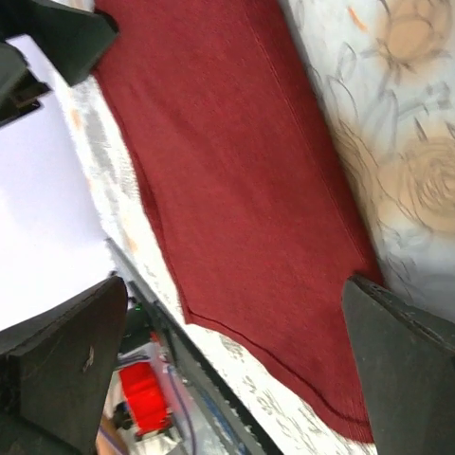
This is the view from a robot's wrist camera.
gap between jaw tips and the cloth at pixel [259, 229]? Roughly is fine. I estimate 6 cm.
